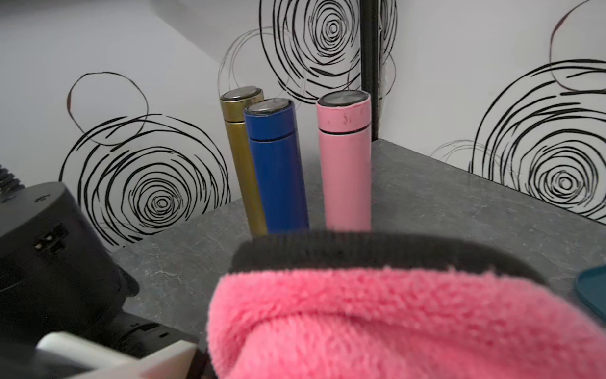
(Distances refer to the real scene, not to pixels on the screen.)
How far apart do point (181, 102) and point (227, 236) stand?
0.841 feet

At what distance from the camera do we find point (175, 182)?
26.35 inches

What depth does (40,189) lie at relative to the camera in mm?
150

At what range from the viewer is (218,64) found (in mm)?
647

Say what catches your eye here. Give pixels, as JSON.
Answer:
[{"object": "cloth", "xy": [441, 361]}]

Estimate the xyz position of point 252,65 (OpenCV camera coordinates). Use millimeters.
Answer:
(-104, -230, 683)

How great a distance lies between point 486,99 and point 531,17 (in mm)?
131

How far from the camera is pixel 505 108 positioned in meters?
0.613

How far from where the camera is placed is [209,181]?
2.322ft

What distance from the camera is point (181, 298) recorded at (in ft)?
1.515

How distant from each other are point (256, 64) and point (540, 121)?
0.517 metres

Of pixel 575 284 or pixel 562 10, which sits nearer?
pixel 575 284

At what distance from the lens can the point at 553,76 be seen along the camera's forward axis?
0.541 metres

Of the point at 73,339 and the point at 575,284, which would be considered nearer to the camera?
the point at 73,339

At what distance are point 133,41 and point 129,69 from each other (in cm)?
4.1

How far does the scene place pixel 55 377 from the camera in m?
0.059

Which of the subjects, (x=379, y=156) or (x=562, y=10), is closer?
(x=562, y=10)

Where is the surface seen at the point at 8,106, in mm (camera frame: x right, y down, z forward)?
(-448, -116, 493)
